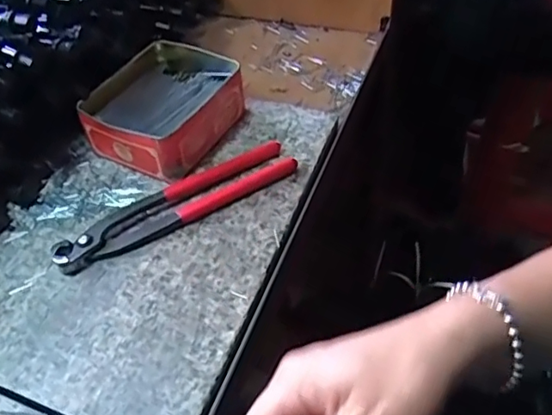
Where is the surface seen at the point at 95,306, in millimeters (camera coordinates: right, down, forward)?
(-124, 68, 395)

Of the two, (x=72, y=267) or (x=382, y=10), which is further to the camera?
(x=382, y=10)

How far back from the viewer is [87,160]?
496 mm

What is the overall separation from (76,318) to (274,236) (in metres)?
0.149

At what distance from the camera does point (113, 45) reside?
47.7 centimetres

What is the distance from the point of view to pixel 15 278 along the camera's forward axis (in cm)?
41.6

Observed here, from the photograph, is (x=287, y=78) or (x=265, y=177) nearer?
(x=265, y=177)

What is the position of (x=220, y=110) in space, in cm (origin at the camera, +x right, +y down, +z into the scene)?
(-4.8, -8.4, 50.0)

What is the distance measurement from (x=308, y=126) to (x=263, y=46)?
18.5cm

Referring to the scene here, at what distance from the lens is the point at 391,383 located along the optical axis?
0.262 metres

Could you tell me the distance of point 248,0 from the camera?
2.234ft

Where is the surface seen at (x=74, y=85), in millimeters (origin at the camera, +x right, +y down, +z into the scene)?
(-162, -98, 462)

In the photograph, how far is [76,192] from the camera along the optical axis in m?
0.472

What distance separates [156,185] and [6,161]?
11.5 centimetres

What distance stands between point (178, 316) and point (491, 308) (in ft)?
0.655

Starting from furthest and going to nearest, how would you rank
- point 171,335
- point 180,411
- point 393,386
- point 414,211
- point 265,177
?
point 414,211 > point 265,177 > point 171,335 > point 180,411 > point 393,386

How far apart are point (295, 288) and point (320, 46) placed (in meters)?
0.520

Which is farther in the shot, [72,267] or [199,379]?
[72,267]

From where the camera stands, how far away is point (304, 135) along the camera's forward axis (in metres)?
0.503

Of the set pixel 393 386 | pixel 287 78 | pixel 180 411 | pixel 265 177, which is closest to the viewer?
pixel 393 386

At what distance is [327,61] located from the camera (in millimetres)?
625

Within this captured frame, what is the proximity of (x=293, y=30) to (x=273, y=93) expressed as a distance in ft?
0.389

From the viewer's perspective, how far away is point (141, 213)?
44.7 cm
